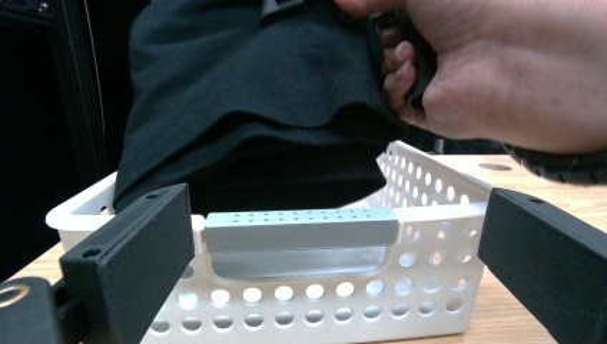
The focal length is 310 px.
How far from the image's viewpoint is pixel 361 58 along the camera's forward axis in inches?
6.83

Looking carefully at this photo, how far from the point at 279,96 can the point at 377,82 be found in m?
0.056

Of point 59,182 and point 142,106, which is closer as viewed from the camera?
point 142,106

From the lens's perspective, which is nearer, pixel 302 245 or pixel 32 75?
pixel 302 245

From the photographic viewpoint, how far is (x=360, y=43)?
0.178 metres

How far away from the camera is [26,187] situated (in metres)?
0.982

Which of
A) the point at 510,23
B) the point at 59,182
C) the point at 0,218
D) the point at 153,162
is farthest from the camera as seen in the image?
the point at 59,182

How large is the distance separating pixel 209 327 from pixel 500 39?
0.182 meters

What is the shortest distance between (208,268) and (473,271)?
13.1 centimetres

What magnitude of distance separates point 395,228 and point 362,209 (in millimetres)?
16

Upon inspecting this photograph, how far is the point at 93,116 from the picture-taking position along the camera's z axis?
3.946 feet

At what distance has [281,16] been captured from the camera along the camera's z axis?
188 mm

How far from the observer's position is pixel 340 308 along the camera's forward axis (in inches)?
6.17

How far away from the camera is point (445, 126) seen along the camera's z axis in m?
0.155

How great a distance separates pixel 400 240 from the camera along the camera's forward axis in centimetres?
14.1

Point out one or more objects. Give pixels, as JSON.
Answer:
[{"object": "garment", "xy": [251, 101]}]

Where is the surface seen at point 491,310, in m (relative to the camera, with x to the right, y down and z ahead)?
(0.117, 0.086, 0.191)

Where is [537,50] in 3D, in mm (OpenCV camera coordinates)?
(87, -45, 114)
